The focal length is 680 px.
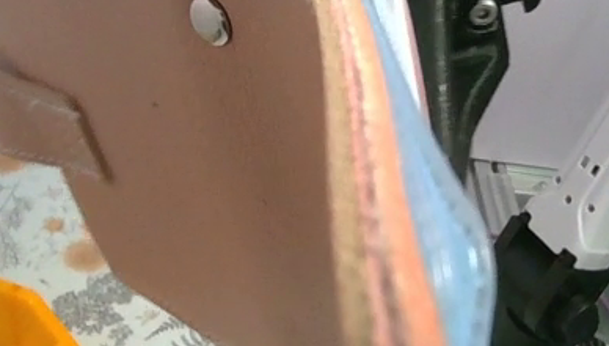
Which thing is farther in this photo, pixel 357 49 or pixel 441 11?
pixel 441 11

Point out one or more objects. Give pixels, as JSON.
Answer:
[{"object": "metal stud", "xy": [209, 19]}, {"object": "blue-grey sleeves", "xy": [448, 241]}]

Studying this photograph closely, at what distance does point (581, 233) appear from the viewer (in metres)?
0.456

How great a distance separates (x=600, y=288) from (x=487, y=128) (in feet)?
1.161

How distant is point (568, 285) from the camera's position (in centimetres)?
47.1

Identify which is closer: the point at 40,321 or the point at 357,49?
the point at 357,49

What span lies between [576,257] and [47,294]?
1.411 ft

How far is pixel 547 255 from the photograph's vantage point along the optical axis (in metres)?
0.480

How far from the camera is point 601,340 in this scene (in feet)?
1.994

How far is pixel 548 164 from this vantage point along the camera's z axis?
837 millimetres

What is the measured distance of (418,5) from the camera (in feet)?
0.418

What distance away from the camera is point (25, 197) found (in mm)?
701

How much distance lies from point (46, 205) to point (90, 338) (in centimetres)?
17.6

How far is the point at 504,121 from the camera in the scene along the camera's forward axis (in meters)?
0.802

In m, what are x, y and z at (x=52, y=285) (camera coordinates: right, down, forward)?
(-0.210, 0.094, 0.617)

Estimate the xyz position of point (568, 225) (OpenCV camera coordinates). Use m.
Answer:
(0.187, 0.038, 0.462)

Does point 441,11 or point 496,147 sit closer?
point 441,11

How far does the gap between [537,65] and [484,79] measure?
0.647 metres
